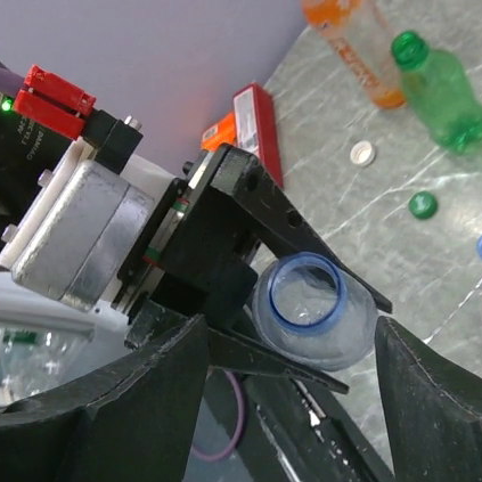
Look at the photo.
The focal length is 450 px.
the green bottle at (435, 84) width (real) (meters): 0.056
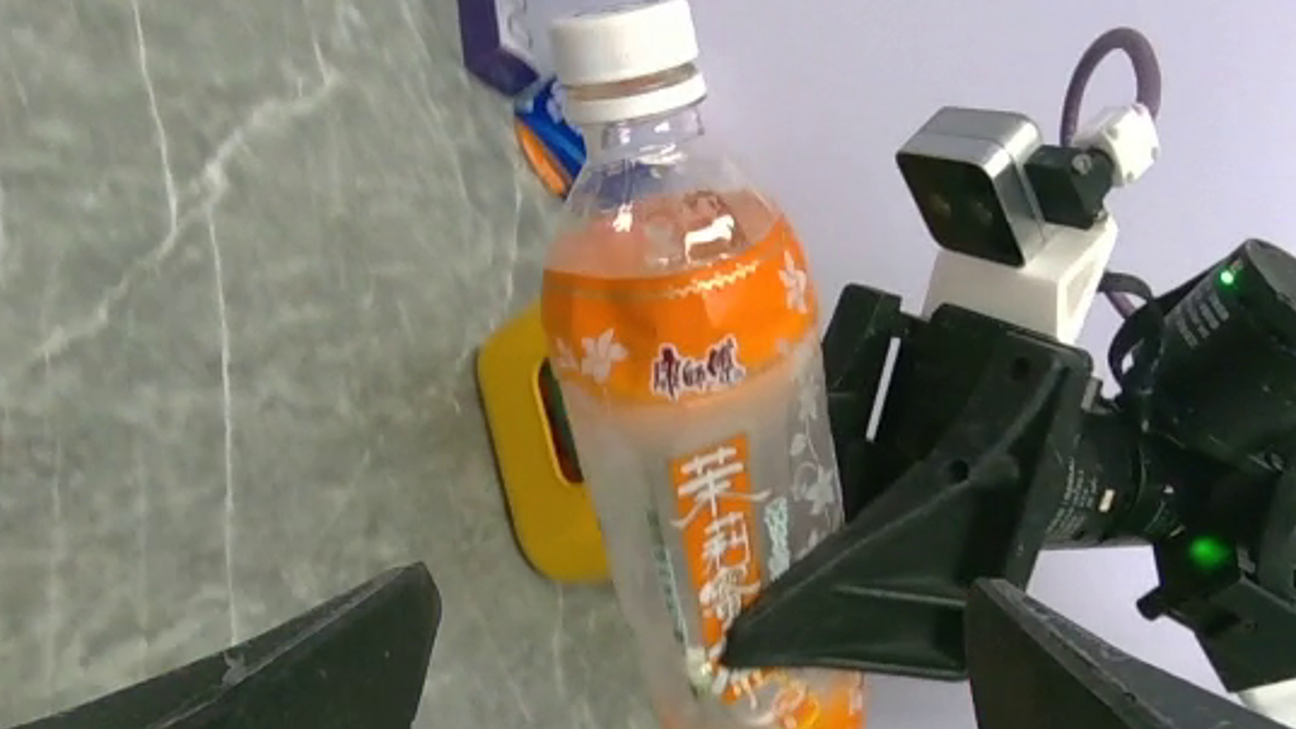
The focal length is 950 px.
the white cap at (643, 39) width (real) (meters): 0.029
